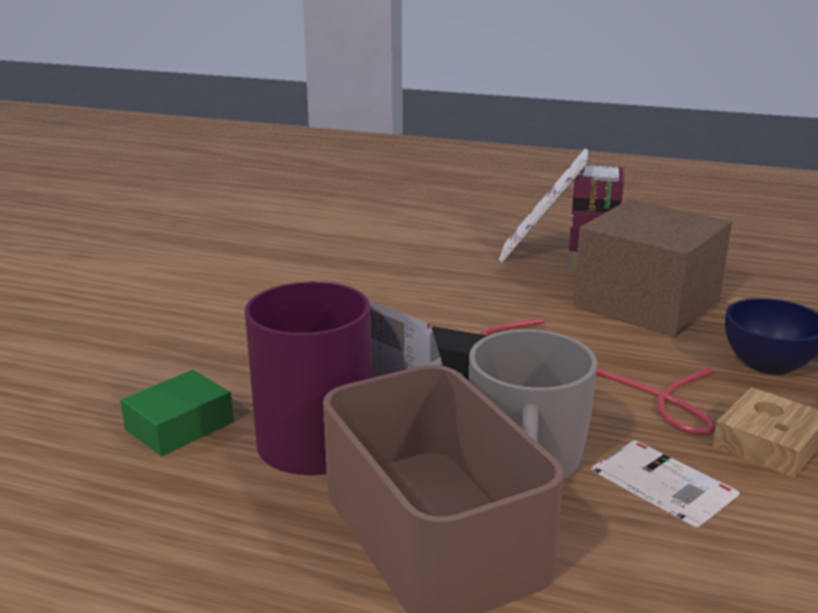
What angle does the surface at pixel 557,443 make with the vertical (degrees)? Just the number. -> 4
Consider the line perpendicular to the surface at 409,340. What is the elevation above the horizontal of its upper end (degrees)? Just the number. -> 0
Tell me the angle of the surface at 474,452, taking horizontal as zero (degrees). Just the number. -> 90
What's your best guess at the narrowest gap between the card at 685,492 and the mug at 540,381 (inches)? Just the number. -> 0.3
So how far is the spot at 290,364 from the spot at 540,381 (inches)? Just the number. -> 7.6
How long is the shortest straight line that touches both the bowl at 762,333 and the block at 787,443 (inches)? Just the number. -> 2.0
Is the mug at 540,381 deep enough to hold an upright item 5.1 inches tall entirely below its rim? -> no
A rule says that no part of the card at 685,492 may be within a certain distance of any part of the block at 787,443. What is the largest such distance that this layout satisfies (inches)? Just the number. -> 1.4
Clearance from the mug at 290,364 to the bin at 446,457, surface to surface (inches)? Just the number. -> 0.3
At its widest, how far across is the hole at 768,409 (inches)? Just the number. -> 0.8
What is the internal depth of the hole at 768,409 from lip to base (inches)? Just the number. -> 0.3
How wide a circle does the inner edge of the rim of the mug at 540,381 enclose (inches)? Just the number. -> 3.1
